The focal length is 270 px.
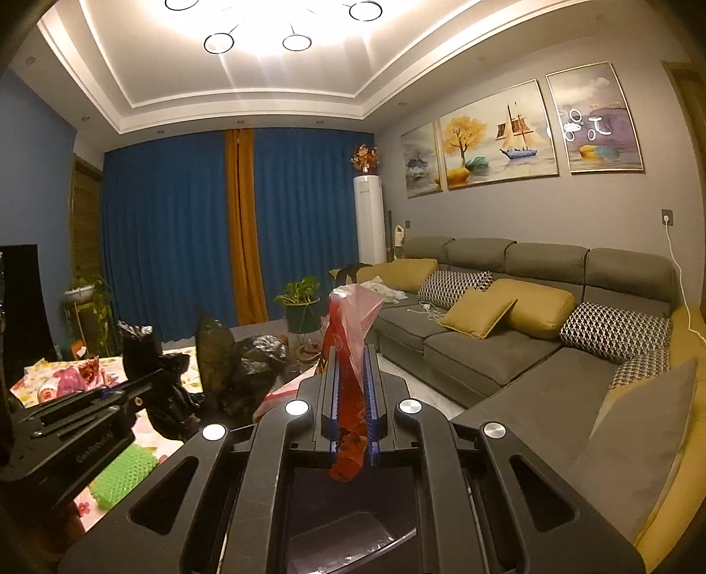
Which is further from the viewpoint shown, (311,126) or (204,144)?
(311,126)

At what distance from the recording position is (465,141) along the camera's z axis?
2.091 metres

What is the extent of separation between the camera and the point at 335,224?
3.375 meters

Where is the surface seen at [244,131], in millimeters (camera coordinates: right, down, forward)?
(-1308, -1926, 2747)

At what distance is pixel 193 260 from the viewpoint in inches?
107.78

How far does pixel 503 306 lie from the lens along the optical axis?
1431mm

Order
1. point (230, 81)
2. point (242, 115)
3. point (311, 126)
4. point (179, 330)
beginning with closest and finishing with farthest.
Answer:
point (230, 81), point (242, 115), point (179, 330), point (311, 126)

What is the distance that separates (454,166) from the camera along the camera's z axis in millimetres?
2299

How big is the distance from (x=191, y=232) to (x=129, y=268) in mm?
894

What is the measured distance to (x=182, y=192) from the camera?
8.427 feet

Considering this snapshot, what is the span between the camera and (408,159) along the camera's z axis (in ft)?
9.544

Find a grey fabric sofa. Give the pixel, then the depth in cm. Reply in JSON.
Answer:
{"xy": [508, 345], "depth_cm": 125.7}

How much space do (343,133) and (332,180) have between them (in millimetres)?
738

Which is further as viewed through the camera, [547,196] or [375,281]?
[375,281]

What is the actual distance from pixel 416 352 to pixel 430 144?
7.061 feet

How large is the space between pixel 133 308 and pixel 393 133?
3.832 metres

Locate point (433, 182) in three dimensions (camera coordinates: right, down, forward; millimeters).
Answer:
(856, -1116, 2618)

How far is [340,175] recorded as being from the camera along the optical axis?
10.869 ft
